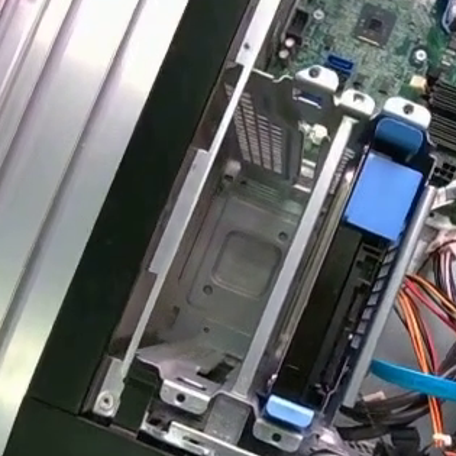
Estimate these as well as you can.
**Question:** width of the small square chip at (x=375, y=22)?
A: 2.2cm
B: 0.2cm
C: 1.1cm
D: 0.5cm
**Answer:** A

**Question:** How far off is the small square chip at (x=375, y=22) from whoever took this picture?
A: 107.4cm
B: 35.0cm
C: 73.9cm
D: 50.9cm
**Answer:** B

